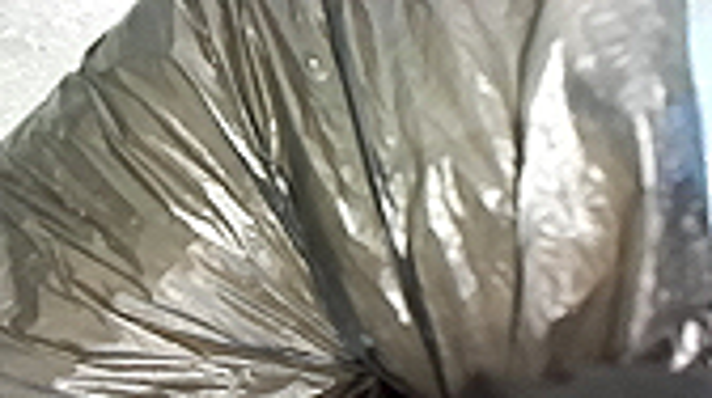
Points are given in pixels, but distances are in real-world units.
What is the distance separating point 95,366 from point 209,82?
0.343 ft

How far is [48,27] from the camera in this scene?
59.7 centimetres

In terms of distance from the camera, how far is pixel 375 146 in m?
0.124

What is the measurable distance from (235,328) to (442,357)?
0.227 feet

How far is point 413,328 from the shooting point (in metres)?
0.123

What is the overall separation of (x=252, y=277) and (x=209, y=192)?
0.032 metres

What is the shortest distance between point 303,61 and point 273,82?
0.49 inches

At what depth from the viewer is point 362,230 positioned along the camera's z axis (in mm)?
123

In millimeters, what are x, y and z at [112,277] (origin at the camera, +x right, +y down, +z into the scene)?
(-84, 27, 132)

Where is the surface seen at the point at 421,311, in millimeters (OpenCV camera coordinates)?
(21, 36, 122)

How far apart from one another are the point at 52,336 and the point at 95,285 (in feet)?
0.073

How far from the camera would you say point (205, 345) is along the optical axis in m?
0.130

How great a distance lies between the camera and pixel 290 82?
131mm

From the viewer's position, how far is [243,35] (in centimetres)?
13.3

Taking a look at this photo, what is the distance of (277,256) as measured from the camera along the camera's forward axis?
5.15 inches

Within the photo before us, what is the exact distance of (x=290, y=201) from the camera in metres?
0.133

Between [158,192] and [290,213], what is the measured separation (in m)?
0.046

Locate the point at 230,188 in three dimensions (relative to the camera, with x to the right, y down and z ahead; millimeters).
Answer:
(-43, -4, 132)
